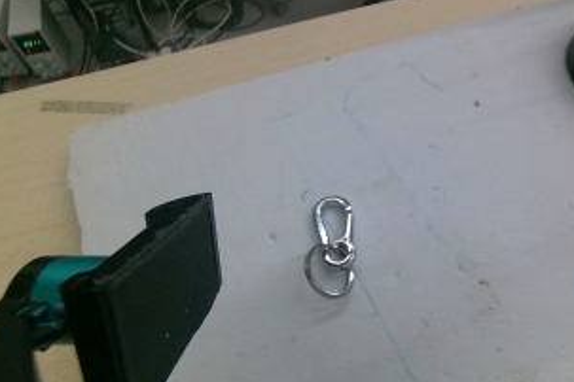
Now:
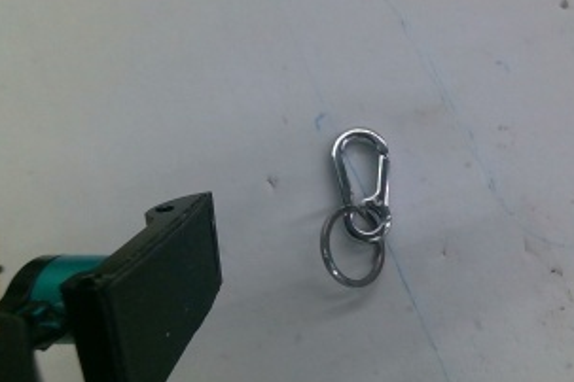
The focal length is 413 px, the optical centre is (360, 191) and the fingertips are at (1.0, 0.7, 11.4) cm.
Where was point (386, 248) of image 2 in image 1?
[354, 274]
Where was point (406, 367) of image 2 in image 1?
[373, 356]
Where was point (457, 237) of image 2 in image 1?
[406, 263]
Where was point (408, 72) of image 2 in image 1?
[366, 158]
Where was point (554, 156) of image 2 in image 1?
[475, 203]
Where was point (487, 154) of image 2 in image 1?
[426, 206]
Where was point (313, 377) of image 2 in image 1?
[303, 367]
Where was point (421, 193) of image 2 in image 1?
[378, 236]
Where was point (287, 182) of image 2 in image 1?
[283, 236]
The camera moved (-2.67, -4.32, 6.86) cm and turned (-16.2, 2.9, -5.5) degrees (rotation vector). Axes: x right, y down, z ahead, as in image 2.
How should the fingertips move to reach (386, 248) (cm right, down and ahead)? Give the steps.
In image 1: (354, 274)
Lens distortion: small
With the camera's turn undone = (354, 274) rotated by (16.2, -2.9, 5.5) degrees = (331, 154)
Disparity in y = 154 − 248 = -94 px
Pixels from centre = 154 − 191 = -37 px
Depth = (focal length × move down − pixels from centre × move ahead) ÷ disparity = (413 × (-4.32) − (-37) × 6.86) ÷ (-94) = (-1784.16 − (-253.82)) ÷ (-94) = -1530.34 ÷ (-94) = 16.3 cm
Right of the camera = (x − centre x) × depth ÷ focal length = (386 − 360) × 16.3 ÷ 413 = 1.0 cm
Down from the camera = (y − centre y) × depth ÷ focal length = (248 − 191) × 16.3 ÷ 413 = 2.2 cm
From the fingertips = (right, down, depth) − fingertips = (1.0, 2.2, 16.3) − (1.0, 0.7, 11.4) = (0.0, 1.5, 4.9) cm
If I closed now, would that point be between the fingertips? no
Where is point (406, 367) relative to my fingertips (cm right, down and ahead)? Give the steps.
In image 1: (373, 356)
Lens distortion: small
With the camera's turn undone = (373, 356) rotated by (16.2, -2.9, 5.5) degrees = (342, 231)
Disparity in y = 231 − 367 = -136 px
Pixels from centre = 231 − 191 = 40 px
Depth = (focal length × move down − pixels from centre × move ahead) ÷ disparity = (413 × (-4.32) − 40 × 6.86) ÷ (-136) = (-1784.16 − 274.4) ÷ (-136) = -2058.56 ÷ (-136) = 15.1 cm
Right of the camera = (x − centre x) × depth ÷ focal length = (406 − 360) × 15.1 ÷ 413 = 1.7 cm
Down from the camera = (y − centre y) × depth ÷ focal length = (367 − 191) × 15.1 ÷ 413 = 6.4 cm
From the fingertips = (right, down, depth) − fingertips = (1.7, 6.4, 15.1) − (1.0, 0.7, 11.4) = (0.7, 5.7, 3.7) cm
If I closed now, would that point be between the fingertips? no
